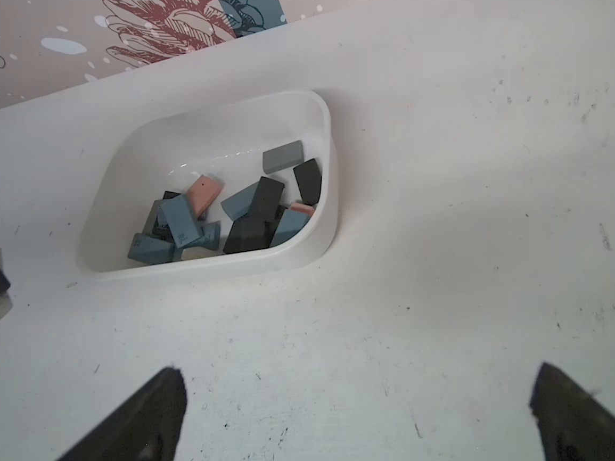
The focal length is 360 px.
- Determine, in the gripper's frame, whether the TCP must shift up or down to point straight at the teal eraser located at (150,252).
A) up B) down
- B
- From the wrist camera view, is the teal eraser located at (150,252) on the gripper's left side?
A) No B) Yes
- B
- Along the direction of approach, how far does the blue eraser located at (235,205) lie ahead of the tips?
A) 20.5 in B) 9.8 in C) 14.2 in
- B
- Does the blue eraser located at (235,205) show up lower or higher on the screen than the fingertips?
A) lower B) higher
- B
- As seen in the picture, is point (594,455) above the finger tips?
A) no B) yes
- A
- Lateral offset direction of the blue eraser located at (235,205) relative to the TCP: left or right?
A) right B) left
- B
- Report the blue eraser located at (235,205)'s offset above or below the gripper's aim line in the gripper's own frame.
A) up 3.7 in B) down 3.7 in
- B
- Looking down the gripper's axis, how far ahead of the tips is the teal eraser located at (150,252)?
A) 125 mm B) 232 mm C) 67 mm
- B
